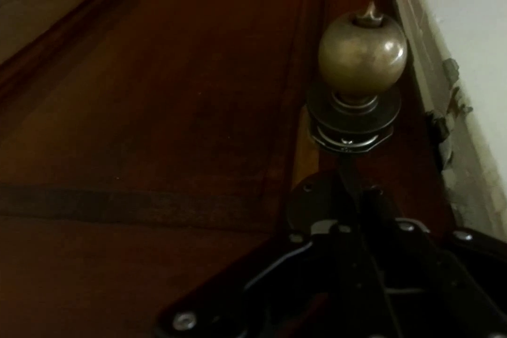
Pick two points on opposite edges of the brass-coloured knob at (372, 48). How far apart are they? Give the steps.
Physical span ≈ 5.3 cm
Edge pixels: (321, 73), (404, 34)
Apparent span = √((404 − 321)² + (73 − 34)²) = 92 px
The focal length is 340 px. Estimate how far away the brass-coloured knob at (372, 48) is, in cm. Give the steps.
Distance = focal length × physical span ÷ apparent span = 340 × 5.3 ÷ 92 = 19.6 cm
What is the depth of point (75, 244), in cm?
19.2
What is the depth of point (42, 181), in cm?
24.3
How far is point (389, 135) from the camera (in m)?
0.242
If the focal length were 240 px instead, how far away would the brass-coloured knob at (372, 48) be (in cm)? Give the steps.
Distance = focal length × physical span ÷ apparent span = 240 × 5.3 ÷ 92 = 13.8 cm
